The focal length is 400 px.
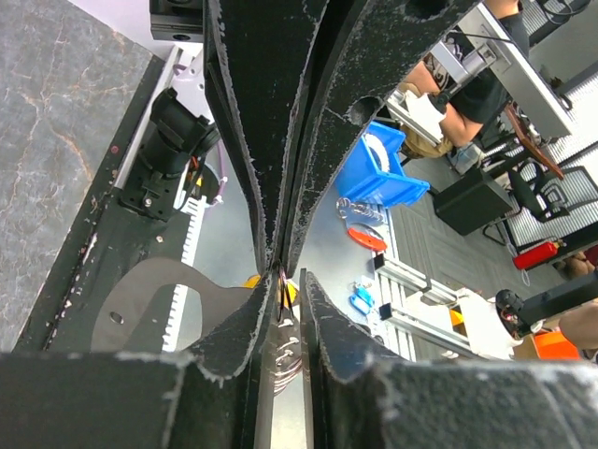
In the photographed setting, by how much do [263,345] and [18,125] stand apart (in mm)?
547

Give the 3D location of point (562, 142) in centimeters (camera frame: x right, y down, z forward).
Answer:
(266.8, -83.2, 409.7)

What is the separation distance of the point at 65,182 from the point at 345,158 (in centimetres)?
48.1

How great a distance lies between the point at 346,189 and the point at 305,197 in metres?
0.74

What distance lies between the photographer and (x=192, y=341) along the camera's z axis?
49.1 cm

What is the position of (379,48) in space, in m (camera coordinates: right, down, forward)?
(0.017, -0.037, 0.084)

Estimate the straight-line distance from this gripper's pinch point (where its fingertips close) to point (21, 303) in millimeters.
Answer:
371

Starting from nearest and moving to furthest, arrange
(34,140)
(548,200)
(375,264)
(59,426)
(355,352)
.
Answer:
(59,426), (355,352), (34,140), (375,264), (548,200)

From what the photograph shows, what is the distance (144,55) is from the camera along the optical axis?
701mm

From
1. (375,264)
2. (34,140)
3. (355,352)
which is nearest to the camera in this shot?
(355,352)

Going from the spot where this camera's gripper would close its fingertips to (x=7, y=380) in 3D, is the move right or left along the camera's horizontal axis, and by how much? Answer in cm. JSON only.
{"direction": "left", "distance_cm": 1.9}

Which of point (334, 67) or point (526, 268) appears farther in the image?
point (526, 268)

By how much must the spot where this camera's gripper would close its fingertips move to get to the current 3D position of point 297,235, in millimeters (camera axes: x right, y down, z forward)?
(3, -15, -14)

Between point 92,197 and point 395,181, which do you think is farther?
point 395,181

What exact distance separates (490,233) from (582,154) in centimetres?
125.9

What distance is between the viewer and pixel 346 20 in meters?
0.08

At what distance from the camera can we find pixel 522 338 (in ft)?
2.86

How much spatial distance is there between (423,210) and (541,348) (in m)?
1.26

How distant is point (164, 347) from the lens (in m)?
0.46

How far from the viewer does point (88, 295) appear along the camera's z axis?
43.8 centimetres

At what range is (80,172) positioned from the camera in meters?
0.51

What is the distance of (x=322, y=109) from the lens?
100mm

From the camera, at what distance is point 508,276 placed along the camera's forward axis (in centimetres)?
355.6

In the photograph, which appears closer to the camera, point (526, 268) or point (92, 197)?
point (92, 197)

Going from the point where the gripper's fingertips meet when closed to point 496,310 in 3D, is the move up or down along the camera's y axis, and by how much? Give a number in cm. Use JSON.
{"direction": "down", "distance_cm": 16.9}

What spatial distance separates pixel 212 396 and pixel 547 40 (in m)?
5.41

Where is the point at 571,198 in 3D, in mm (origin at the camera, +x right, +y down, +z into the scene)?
(2439, -231, 3618)
